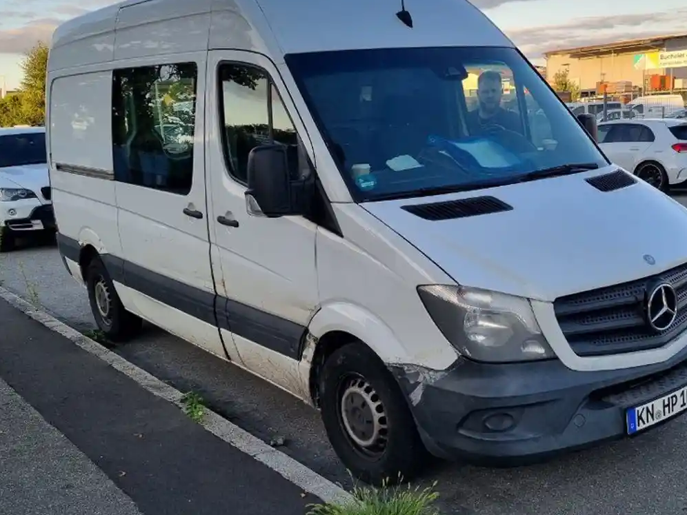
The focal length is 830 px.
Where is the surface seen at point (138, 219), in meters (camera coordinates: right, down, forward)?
(-1.40, -0.26, 5.84)

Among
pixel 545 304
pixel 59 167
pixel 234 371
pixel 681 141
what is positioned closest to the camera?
pixel 545 304

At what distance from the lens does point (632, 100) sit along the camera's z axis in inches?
2137

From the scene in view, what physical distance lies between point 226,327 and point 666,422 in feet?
8.27

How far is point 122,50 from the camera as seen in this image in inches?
236

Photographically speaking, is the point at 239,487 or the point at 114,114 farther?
the point at 114,114

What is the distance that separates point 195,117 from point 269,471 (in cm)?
210

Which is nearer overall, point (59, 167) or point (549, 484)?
point (549, 484)

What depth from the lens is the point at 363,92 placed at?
14.1 feet

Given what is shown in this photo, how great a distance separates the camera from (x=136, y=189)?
5.82m

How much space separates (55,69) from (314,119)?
411 centimetres

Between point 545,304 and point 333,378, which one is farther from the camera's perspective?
point 333,378

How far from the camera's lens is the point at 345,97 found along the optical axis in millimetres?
4251

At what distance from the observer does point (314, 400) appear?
14.2 ft

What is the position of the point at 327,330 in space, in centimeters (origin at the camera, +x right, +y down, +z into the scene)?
(-8, 35, 402)

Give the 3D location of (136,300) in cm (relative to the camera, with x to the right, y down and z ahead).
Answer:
(-152, 32, 623)

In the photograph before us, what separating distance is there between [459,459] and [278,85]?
206 centimetres

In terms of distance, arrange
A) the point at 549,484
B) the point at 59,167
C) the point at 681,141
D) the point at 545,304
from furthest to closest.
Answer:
the point at 681,141 → the point at 59,167 → the point at 549,484 → the point at 545,304

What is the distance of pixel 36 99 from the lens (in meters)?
50.9

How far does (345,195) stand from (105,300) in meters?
3.71

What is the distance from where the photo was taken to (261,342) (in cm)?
461

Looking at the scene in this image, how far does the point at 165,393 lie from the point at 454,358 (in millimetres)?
2840

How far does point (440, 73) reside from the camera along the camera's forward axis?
458 cm
